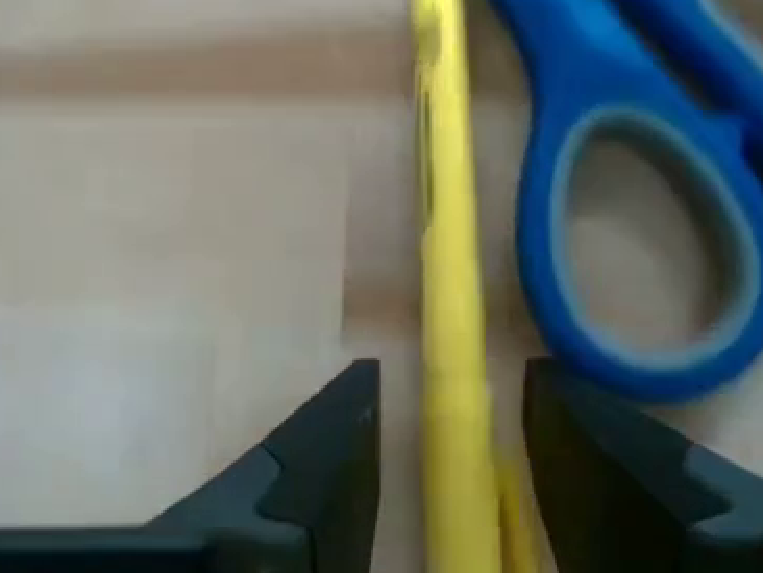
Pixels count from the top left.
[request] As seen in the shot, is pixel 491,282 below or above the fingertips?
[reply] In the shot, pixel 491,282 is above the fingertips.
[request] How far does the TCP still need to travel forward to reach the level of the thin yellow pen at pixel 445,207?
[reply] Something like 0.5 centimetres.
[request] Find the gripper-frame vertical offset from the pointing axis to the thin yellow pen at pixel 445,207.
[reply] Move 2.8 centimetres up.
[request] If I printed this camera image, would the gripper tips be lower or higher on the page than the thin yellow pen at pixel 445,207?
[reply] In the camera image, the gripper tips appear lower than the thin yellow pen at pixel 445,207.
